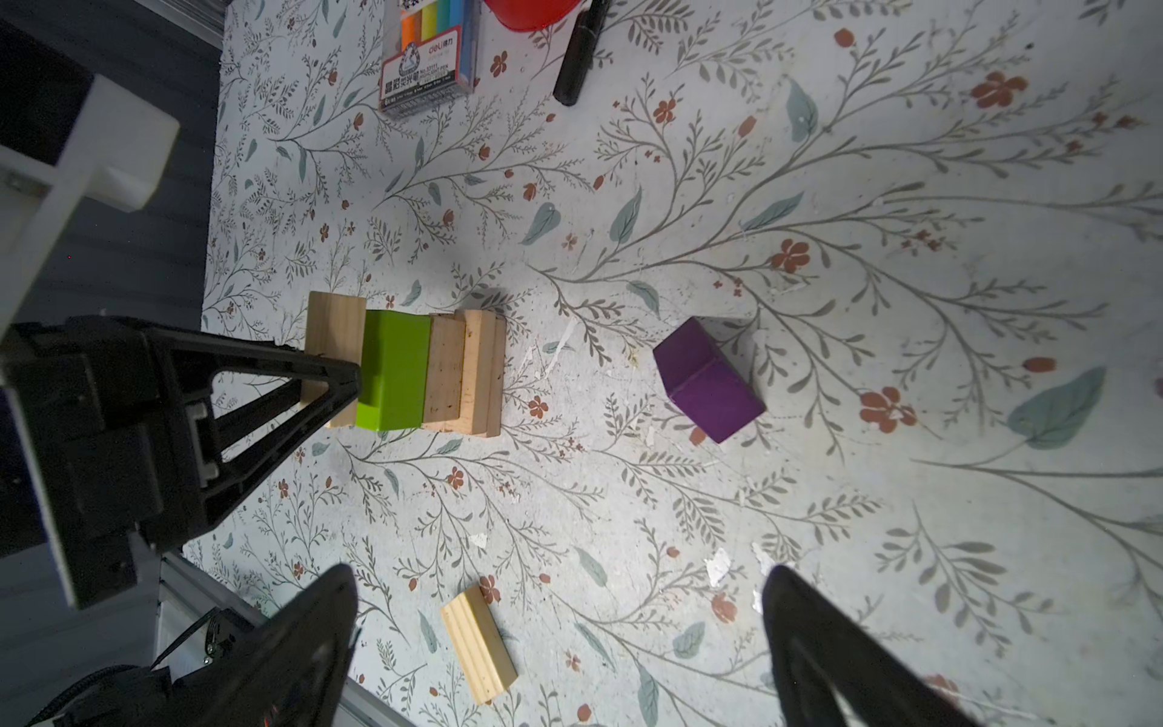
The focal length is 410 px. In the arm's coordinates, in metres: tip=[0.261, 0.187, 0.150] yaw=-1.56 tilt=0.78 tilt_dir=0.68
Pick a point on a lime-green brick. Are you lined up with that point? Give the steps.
Lime-green brick: at (392, 371)
Where the gripper would land if lowered straight down: (696, 484)
Offset right in the image ≈ -0.137 m
Offset up in the image ≈ 0.056 m
Image right, in the arm's axes = (cos(yaw), sin(yaw)) = (cos(-1.56), sin(-1.56)) = (0.011, -1.000)
Image up, in the arm's axes = (-sin(yaw), cos(yaw)) = (1.000, 0.011)
Move = offset right × image right + offset up × image up = -0.137 × (0.011, -1.000) + 0.056 × (1.000, 0.011) = (0.054, 0.138) m
Goal = tip + move = (0.261, 0.187) + (0.054, 0.138) = (0.315, 0.325) m
Distance to move = √(0.054² + 0.138²) = 0.148 m
Lined up (within 0.02 m)? 0.148 ≥ 0.02, so no
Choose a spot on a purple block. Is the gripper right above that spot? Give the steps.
Purple block: at (707, 377)
Where the gripper would land if lowered straight down: (696, 484)
Offset right in the image ≈ 0.014 m
Offset up in the image ≈ 0.051 m
Image right, in the arm's axes = (cos(yaw), sin(yaw)) = (cos(-1.56), sin(-1.56)) = (0.011, -1.000)
Image up, in the arm's axes = (-sin(yaw), cos(yaw)) = (1.000, 0.011)
Move = offset right × image right + offset up × image up = 0.014 × (0.011, -1.000) + 0.051 × (1.000, 0.011) = (0.051, -0.013) m
Goal = tip + move = (0.261, 0.187) + (0.051, -0.013) = (0.312, 0.174) m
Distance to move = √(0.051² + (-0.013)²) = 0.053 m
Lined up (within 0.02 m)? 0.053 ≥ 0.02, so no
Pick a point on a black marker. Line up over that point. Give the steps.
Black marker: at (579, 56)
Where the gripper would land if lowered straight down: (696, 484)
Offset right in the image ≈ -0.055 m
Offset up in the image ≈ 0.239 m
Image right, in the arm's axes = (cos(yaw), sin(yaw)) = (cos(-1.56), sin(-1.56)) = (0.011, -1.000)
Image up, in the arm's axes = (-sin(yaw), cos(yaw)) = (1.000, 0.011)
Move = offset right × image right + offset up × image up = -0.055 × (0.011, -1.000) + 0.239 × (1.000, 0.011) = (0.238, 0.058) m
Goal = tip + move = (0.261, 0.187) + (0.238, 0.058) = (0.499, 0.245) m
Distance to move = √(0.238² + 0.058²) = 0.245 m
Lined up before moving (within 0.02 m)? 0.245 ≥ 0.02, so no
